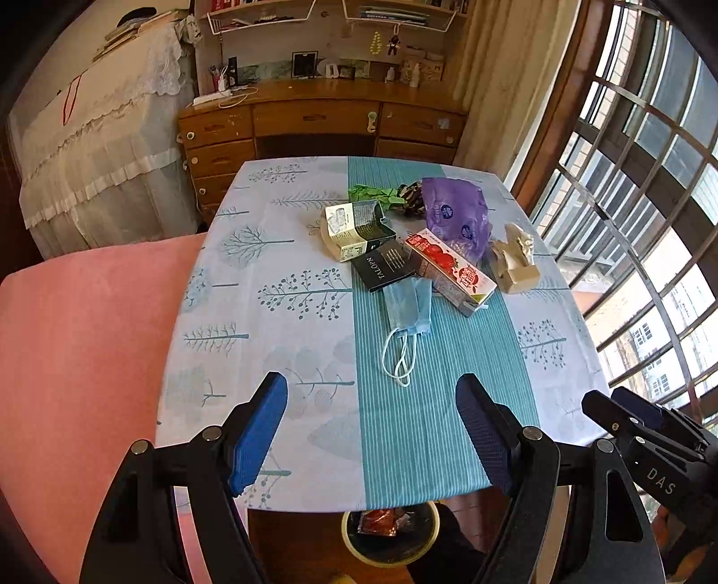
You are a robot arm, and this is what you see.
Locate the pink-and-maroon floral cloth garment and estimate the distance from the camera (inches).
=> I don't see the pink-and-maroon floral cloth garment anywhere in the frame.
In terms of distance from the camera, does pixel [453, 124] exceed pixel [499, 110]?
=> Yes
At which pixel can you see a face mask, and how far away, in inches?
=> [407, 310], 13.6 in
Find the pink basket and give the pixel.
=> This photo doesn't show any pink basket.
